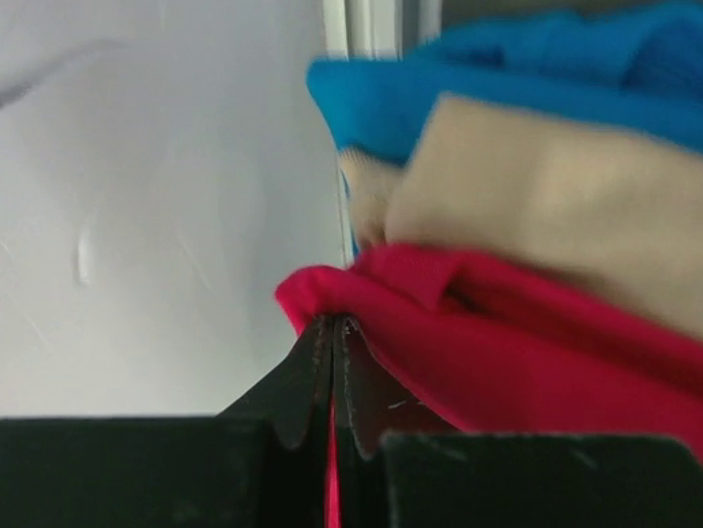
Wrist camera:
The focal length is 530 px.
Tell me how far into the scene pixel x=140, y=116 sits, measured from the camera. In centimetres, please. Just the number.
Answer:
14.8
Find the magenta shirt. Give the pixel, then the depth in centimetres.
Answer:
x=540, y=353, 10.1 cm
